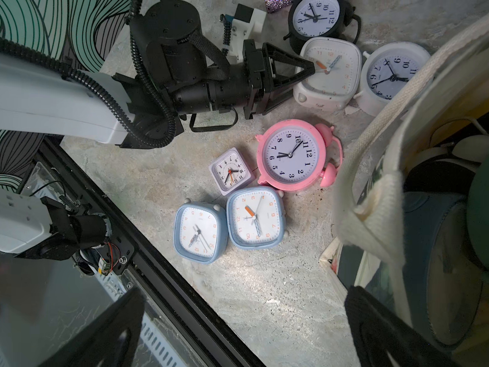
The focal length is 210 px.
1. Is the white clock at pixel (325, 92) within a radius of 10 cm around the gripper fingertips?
no
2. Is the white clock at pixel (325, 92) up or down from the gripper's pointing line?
up
